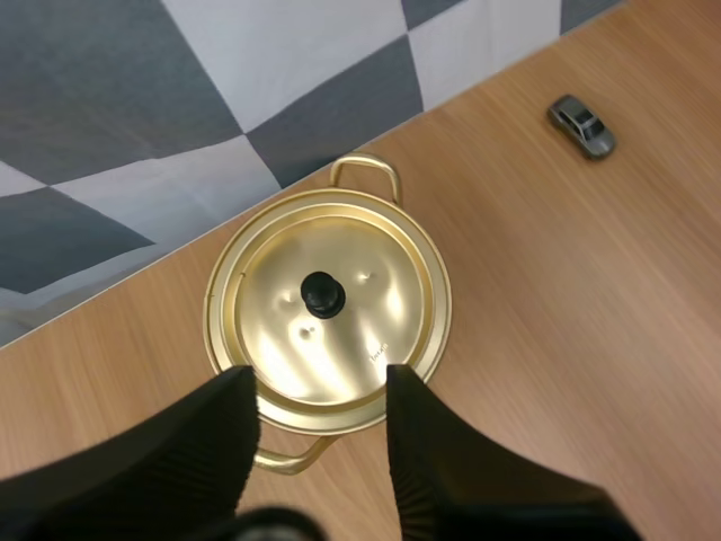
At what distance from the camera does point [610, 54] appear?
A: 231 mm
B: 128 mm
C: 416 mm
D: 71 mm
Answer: C
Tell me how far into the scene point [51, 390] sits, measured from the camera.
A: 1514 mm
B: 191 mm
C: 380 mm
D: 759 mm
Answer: C
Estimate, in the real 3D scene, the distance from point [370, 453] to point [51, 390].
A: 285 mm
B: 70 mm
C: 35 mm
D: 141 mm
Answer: A
